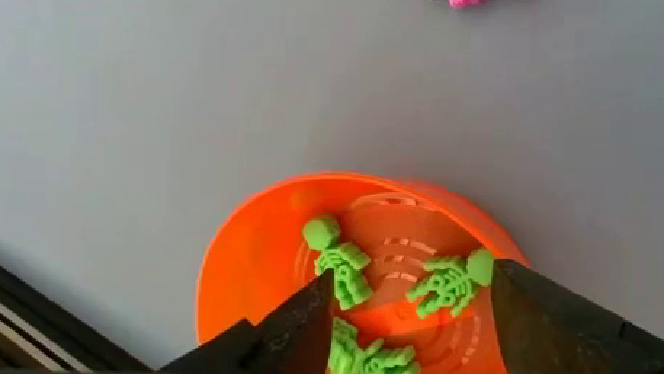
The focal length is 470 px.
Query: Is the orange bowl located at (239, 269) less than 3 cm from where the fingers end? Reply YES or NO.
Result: NO
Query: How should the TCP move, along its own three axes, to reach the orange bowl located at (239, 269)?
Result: left 5.2 cm, down 2.2 cm, forward 4.8 cm
